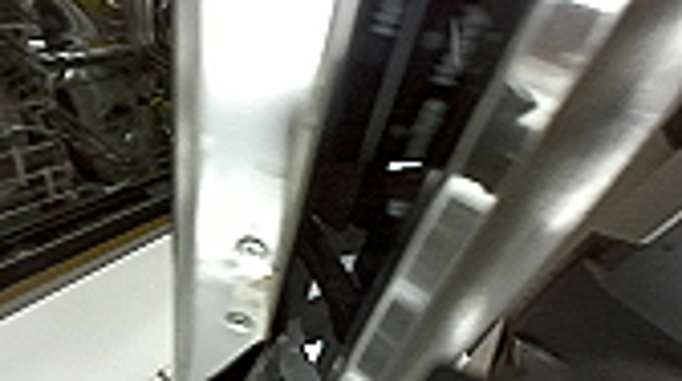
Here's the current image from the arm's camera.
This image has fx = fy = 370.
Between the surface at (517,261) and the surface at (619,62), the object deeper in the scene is the surface at (517,261).
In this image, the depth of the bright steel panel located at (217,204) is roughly 0.097 m.
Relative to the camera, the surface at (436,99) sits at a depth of 0.081 m.
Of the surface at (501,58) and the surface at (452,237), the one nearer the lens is the surface at (501,58).
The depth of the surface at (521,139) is 0.079 m.
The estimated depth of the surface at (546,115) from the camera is 0.076 m.
